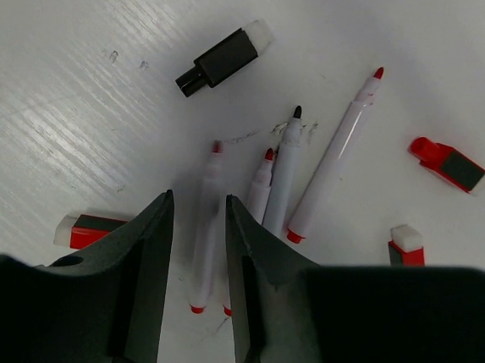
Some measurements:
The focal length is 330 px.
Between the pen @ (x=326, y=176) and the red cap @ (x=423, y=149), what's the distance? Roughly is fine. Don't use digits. Forty-six millimetres
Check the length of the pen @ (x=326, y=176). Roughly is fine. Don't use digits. Eighty-eight millimetres
